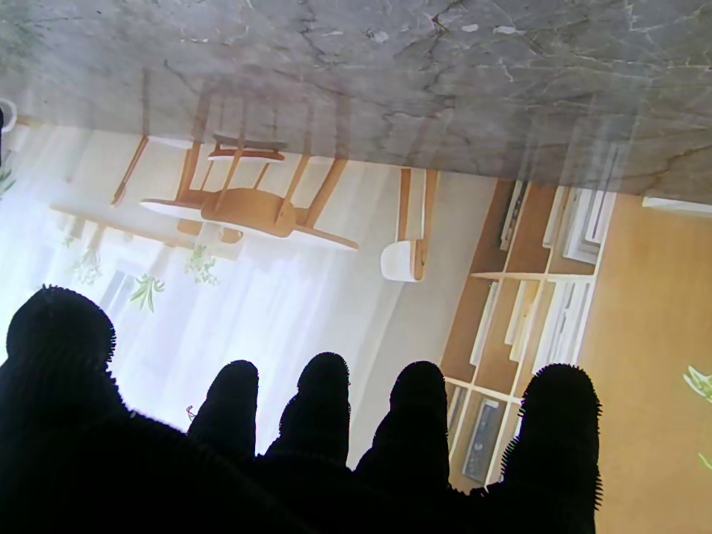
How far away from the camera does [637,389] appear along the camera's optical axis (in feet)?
1.255

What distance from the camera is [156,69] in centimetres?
34.7

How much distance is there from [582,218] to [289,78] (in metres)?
0.314

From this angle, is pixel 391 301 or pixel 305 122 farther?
pixel 391 301

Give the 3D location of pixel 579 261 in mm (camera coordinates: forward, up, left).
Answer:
(422, 5, -213)

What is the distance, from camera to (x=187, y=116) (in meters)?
0.492

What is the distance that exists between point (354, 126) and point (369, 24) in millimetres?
175

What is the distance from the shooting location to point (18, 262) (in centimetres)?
73.1

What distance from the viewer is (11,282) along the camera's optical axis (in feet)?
2.365

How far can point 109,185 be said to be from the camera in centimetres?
70.2

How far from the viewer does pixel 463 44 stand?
224 mm

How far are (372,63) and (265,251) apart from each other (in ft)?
1.029

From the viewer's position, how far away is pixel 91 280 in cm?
65.9

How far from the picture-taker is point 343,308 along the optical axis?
1.555 feet

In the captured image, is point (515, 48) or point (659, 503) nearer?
point (515, 48)

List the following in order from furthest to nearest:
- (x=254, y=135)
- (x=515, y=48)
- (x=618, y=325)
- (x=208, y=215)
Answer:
(x=208, y=215) > (x=254, y=135) > (x=618, y=325) > (x=515, y=48)

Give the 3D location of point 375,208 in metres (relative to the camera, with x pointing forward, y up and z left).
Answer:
(0.502, 0.072, -0.022)

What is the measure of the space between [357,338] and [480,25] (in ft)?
1.068

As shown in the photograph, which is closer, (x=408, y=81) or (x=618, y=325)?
(x=408, y=81)

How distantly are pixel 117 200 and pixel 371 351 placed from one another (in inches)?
21.79

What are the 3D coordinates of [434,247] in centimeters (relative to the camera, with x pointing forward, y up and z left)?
(46.7, 2.2, -8.5)

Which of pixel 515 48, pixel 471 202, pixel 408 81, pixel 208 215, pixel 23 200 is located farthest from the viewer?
pixel 23 200

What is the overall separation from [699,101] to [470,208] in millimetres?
240
